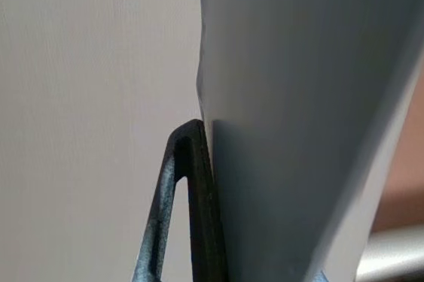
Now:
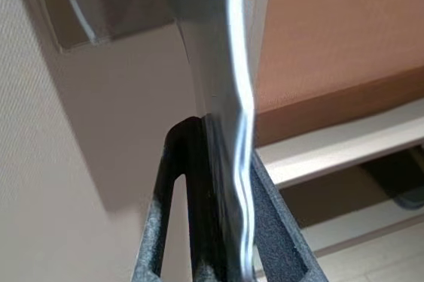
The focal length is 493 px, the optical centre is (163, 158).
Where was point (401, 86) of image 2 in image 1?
out of view
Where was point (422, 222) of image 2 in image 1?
out of view
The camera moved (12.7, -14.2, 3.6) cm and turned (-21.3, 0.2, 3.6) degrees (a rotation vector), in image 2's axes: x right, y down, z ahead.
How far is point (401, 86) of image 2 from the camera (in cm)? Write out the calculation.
Same point in image 1: out of view, so can't triangulate
Depth by eye ≈ 64.1 cm
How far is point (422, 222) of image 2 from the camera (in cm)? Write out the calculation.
Same point in image 1: out of view, so can't triangulate
Depth by eye ≈ 105.0 cm
